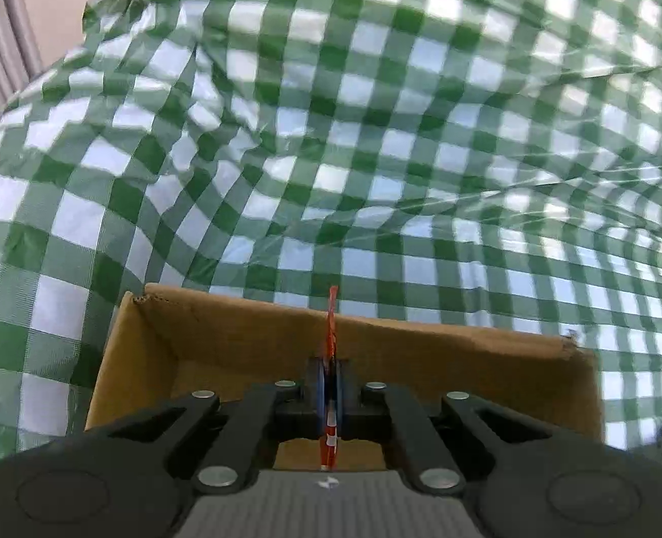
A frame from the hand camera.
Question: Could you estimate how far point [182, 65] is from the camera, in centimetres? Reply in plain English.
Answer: From where the picture was taken, point [182, 65] is about 28.1 centimetres away.

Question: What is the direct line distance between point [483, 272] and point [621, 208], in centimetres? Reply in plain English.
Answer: The straight-line distance between point [483, 272] and point [621, 208] is 25.4 centimetres.

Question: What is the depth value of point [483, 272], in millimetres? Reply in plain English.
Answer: The range from the camera to point [483, 272] is 370 millimetres.

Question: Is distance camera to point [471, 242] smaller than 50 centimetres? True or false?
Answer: true

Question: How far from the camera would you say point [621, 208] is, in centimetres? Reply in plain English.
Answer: From the lens, point [621, 208] is about 39.6 centimetres away.

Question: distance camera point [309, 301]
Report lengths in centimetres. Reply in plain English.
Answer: Point [309, 301] lies at roughly 33.3 centimetres from the camera.

